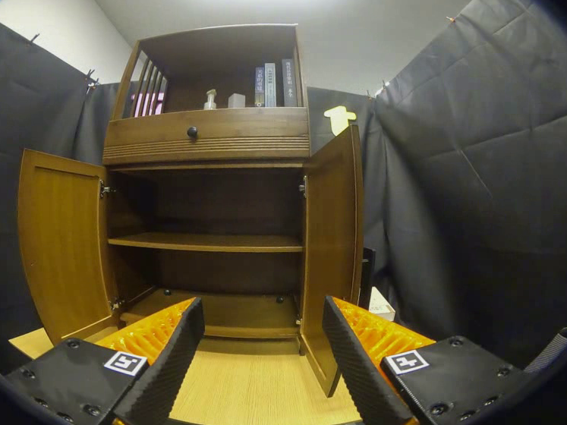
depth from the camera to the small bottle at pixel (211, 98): 78.2 cm.
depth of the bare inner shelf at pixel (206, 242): 61.0 cm.
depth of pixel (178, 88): 88.1 cm.
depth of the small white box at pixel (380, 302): 74.4 cm.
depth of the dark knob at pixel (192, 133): 53.3 cm.
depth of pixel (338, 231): 36.5 cm.
